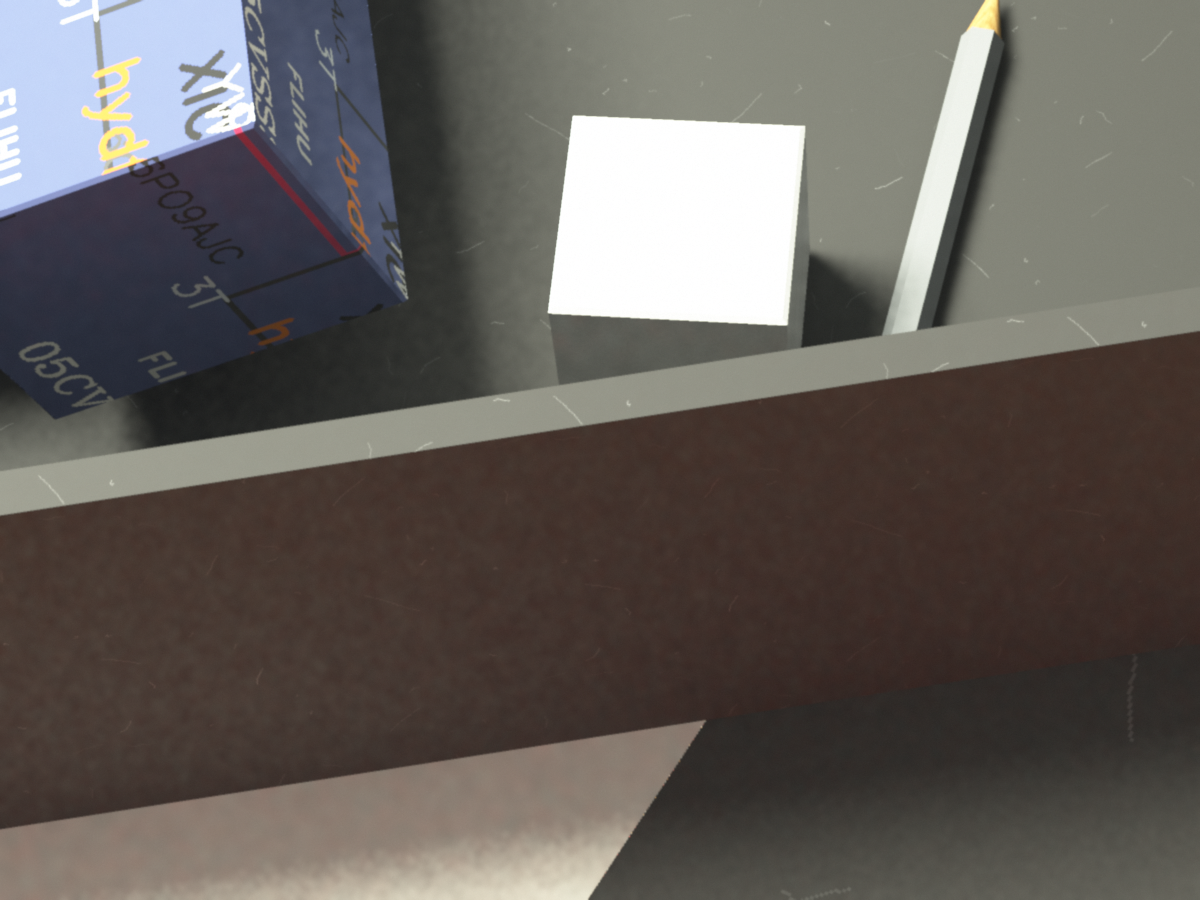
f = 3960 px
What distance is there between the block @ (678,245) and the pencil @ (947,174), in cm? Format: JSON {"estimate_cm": 7.8}
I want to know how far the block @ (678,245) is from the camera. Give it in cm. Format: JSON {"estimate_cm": 77.9}
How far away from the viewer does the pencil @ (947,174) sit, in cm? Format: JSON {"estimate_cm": 82.9}
